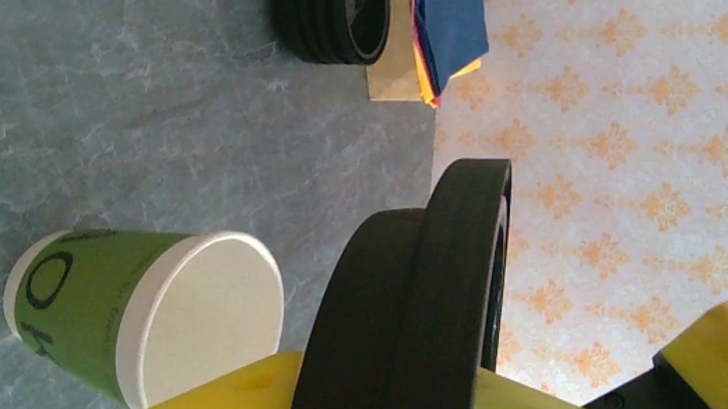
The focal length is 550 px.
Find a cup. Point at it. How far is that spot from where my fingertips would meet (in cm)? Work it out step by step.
Where the fingertips would meet: at (364, 374), depth: about 9.4 cm
Cup: at (148, 316), depth: about 20.0 cm
Forward = object depth - fingertip depth = 20.0 - 9.4 = 10.6 cm
Right of the fingertips: about -7.8 cm
Down from the fingertips: about 1.8 cm
Distance = sqrt(forward^2 + right^2 + down^2) = sqrt(10.6^2 + (-7.8)^2 + 1.8^2) = 13.3 cm
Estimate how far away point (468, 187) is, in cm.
8.0
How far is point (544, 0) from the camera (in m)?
0.728
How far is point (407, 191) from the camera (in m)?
0.678
